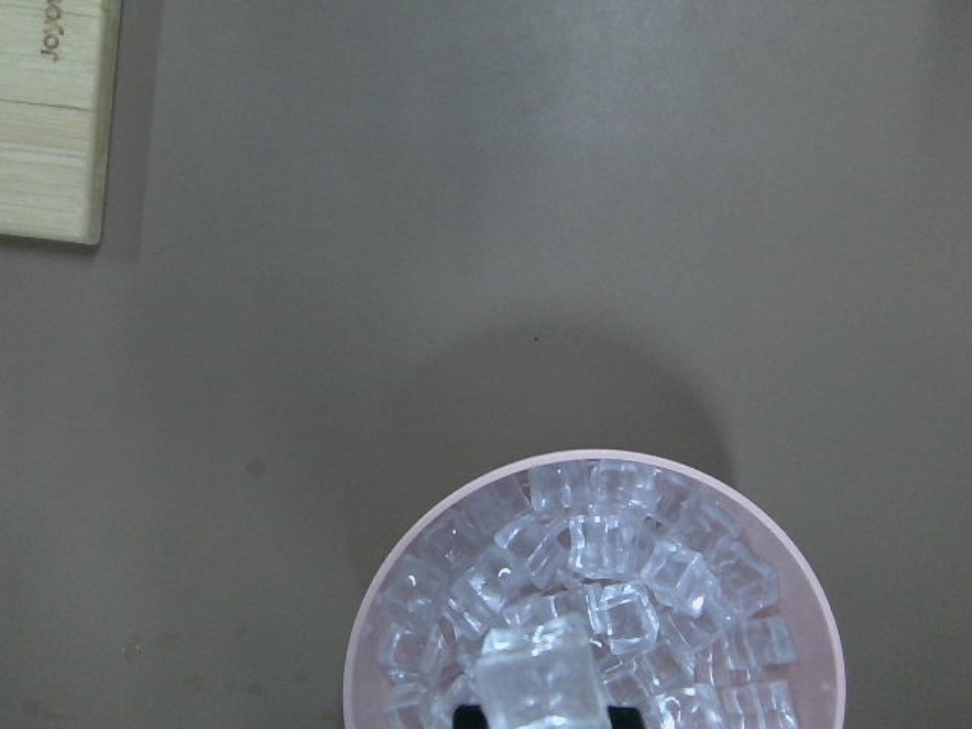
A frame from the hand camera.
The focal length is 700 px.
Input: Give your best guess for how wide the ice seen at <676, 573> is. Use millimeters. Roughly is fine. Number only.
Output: 27
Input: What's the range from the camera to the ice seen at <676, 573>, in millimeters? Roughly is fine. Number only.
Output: 298
